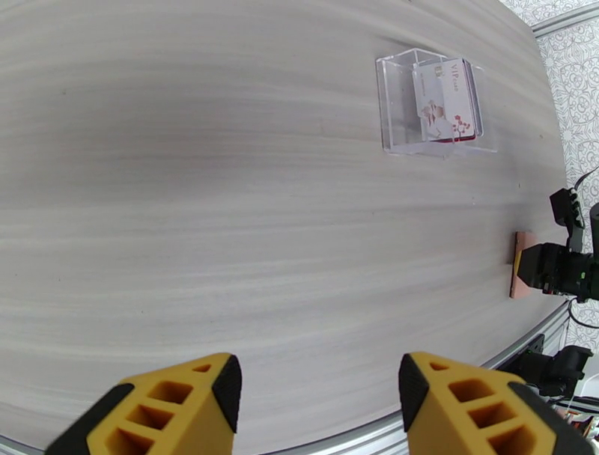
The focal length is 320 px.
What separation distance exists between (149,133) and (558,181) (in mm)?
771

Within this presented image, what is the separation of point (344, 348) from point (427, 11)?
47.2cm

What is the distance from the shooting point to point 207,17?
23.5cm

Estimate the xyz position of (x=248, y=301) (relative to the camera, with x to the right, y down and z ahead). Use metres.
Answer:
(-0.049, 0.065, 0.248)

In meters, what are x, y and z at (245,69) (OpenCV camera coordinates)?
(-0.057, -0.135, 0.251)

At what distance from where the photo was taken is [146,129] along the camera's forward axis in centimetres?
21.5

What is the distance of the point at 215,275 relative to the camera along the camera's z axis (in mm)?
237

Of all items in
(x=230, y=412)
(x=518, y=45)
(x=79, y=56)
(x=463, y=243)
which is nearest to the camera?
(x=230, y=412)

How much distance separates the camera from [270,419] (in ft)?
0.813

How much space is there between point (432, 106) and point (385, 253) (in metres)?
0.161

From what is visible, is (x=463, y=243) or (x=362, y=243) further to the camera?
(x=463, y=243)

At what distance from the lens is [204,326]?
23.1 cm

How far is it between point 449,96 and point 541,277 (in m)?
0.258

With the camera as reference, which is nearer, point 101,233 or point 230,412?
point 230,412

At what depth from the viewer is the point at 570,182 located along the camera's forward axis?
592 mm

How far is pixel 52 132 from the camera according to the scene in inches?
7.01

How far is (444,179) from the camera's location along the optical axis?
0.348 m
